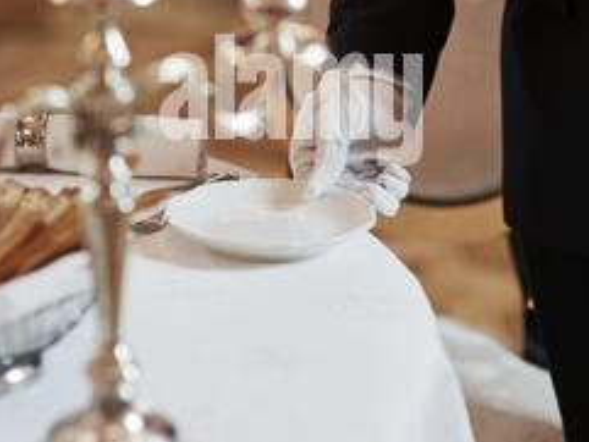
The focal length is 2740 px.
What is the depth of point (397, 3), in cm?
231.0
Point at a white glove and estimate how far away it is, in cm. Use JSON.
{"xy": [348, 140], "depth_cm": 206.8}
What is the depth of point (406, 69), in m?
2.282
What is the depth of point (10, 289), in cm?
177.5
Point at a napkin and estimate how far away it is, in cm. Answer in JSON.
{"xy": [62, 155], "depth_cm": 222.7}
